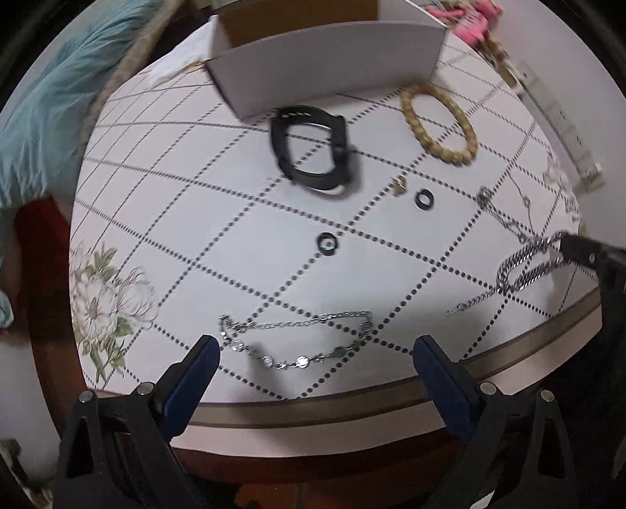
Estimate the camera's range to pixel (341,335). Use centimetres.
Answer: Roughly 13.8 cm.
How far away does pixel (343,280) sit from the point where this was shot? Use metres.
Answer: Roughly 0.145 m from the viewpoint.
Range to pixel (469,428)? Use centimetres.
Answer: Estimated at 5.2 cm.
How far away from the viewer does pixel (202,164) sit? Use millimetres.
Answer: It's about 176 mm away.
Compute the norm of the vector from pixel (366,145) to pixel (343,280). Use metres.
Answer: 0.099 m or so.
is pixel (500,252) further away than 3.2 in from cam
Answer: Yes
